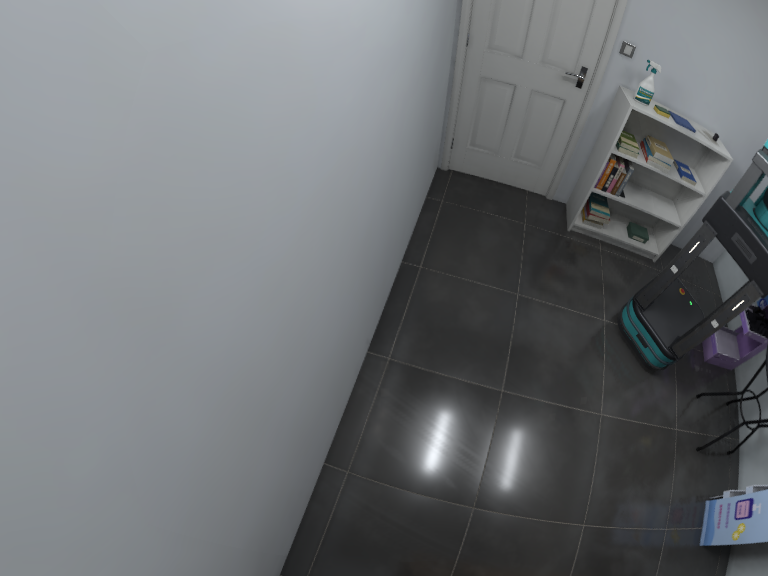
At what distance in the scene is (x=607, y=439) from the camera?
1.47 metres

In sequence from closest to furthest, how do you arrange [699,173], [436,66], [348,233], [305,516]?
[348,233] → [305,516] → [436,66] → [699,173]

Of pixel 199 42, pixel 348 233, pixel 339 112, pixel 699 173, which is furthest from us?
pixel 699 173

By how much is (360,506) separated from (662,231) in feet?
8.87

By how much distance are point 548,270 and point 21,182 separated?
2.31 meters

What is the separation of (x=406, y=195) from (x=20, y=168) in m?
1.58

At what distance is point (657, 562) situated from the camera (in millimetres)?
1036

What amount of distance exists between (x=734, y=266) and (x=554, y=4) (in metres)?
2.42

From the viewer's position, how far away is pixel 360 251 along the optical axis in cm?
111.9

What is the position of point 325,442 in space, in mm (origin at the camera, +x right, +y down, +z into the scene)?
(-250, 660, 1378)

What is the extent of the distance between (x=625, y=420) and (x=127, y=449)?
2105 millimetres

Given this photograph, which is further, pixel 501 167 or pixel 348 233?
pixel 501 167

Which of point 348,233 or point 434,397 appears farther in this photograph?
point 434,397

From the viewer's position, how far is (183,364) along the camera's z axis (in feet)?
1.31

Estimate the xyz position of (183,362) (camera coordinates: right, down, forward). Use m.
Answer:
(-0.263, 0.098, 0.400)

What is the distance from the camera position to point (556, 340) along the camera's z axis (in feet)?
5.87

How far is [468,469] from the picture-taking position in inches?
56.58

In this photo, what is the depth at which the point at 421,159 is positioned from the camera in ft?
5.81

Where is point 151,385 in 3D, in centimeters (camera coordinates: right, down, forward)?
(-27.9, 11.7, 34.3)

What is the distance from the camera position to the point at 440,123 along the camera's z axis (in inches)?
83.11

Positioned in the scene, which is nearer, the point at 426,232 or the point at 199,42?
the point at 199,42

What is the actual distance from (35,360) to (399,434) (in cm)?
153.3

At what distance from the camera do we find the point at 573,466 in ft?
4.62
